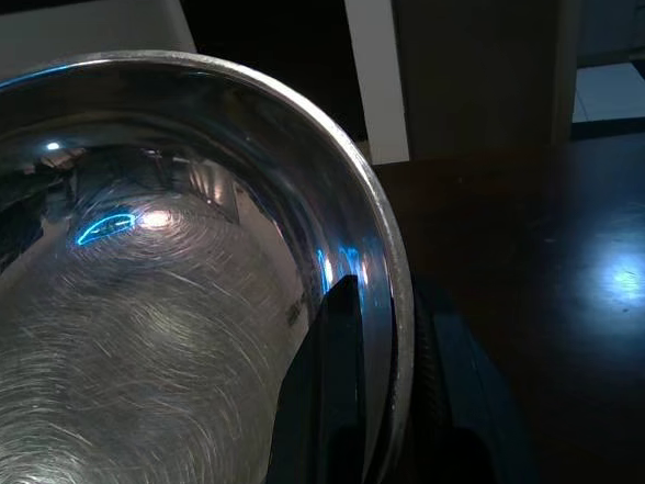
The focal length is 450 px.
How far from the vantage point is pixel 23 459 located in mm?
126

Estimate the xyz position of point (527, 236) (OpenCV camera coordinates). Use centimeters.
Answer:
(12.1, -0.3, 26.2)

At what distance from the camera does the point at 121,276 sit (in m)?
0.148

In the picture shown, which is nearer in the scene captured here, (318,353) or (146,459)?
(318,353)

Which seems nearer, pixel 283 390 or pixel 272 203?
pixel 283 390

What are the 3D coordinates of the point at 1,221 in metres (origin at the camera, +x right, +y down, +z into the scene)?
(-0.108, -0.007, 0.152)

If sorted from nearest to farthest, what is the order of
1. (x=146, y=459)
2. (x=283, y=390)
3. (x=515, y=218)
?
1. (x=283, y=390)
2. (x=146, y=459)
3. (x=515, y=218)

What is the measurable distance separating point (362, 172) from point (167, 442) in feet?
0.290

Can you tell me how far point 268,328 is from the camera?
13.3 centimetres

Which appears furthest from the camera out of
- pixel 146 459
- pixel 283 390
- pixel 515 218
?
pixel 515 218

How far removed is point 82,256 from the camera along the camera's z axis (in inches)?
6.01

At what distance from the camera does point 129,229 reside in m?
0.154

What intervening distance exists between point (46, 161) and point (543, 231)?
25.1 centimetres

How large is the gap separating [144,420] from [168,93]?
0.093 m

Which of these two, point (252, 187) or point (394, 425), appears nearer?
point (394, 425)

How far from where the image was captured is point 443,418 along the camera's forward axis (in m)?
0.070

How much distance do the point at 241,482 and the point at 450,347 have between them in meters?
0.070

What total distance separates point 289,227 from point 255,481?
0.069 m

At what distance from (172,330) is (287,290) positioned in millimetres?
37

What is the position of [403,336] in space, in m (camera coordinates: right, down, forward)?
(0.015, 0.017, 0.081)

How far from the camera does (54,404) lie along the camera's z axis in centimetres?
13.1

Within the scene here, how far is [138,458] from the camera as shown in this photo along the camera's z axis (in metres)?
0.120

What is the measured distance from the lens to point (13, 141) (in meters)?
0.146
